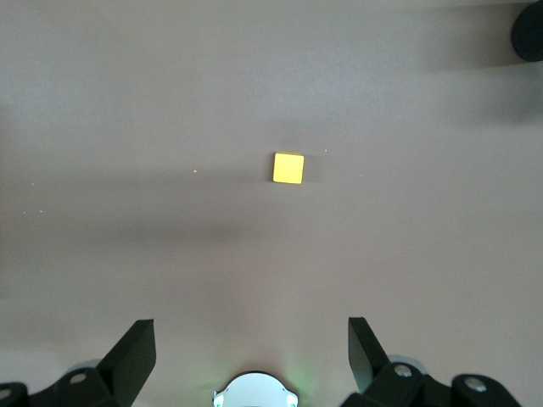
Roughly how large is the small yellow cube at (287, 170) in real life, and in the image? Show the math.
Actual size ~ 5.2 cm
Edges: (287, 182), (289, 152)
Size in the image = sqrt((289 - 287)**2 + (182 - 152)**2) = 30 px
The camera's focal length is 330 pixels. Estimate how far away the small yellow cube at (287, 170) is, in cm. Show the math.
Distance = focal length * actual size / size in the image = 330 * 5.2 / 30 = 57.2 cm
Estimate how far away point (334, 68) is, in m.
0.574
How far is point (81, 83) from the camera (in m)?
0.577
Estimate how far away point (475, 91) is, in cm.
58.4
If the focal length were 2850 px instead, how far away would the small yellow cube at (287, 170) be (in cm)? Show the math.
Distance = focal length * actual size / size in the image = 2850 * 5.2 / 30 = 494.0 cm
